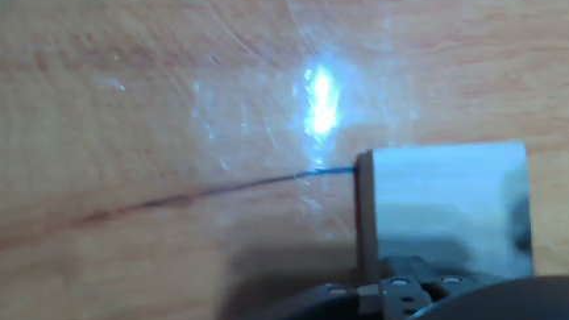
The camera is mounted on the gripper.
Operator: Please tell me the depth of point [555, 23] as seen from the camera. Answer in m.
Robot: 0.293 metres
Operator: Compare the depth of point [152, 144] and point [437, 245]. Which is farther?
Robot: point [152, 144]
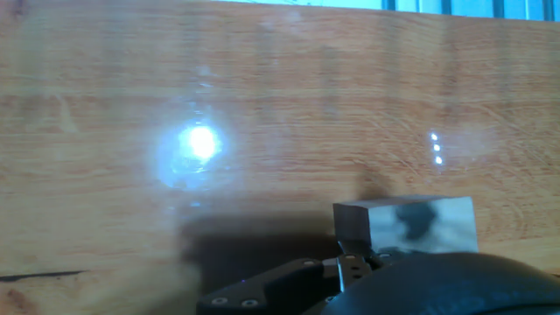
Operator: Please tell me the depth of point [45, 49] as seen from the camera. Answer in m.
Robot: 0.235 metres
Operator: Compare the depth of point [546, 43] and point [150, 246]. Which is farther?
Robot: point [546, 43]
